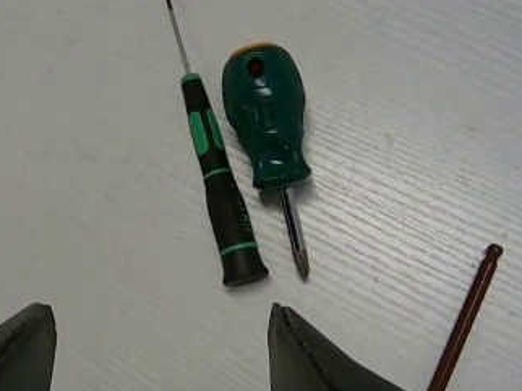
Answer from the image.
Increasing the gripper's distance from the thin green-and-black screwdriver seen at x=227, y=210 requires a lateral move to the left.
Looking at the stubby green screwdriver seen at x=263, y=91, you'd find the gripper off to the left in this shot.
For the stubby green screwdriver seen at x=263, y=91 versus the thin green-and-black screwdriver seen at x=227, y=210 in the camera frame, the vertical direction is up.
